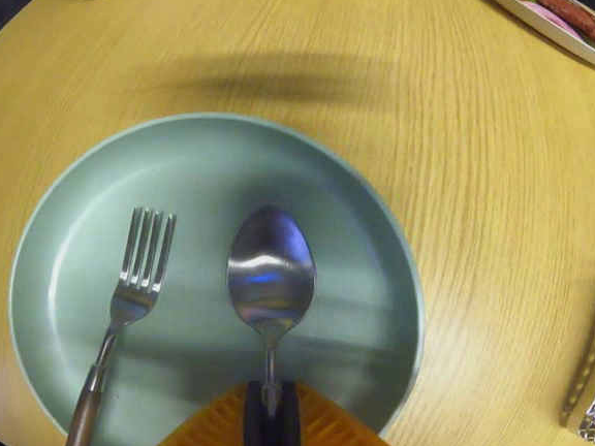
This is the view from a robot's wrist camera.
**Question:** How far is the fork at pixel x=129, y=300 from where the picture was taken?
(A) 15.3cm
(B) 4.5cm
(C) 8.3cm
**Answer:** A

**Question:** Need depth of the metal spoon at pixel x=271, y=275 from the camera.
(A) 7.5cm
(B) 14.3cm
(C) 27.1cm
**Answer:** B

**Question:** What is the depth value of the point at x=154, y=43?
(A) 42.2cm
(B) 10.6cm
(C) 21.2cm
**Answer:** C

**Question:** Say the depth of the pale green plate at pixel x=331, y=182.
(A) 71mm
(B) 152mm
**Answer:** B

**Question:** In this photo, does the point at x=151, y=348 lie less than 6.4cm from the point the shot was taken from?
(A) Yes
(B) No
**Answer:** B

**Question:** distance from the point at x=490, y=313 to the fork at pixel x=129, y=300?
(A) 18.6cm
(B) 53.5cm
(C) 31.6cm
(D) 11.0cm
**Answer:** A

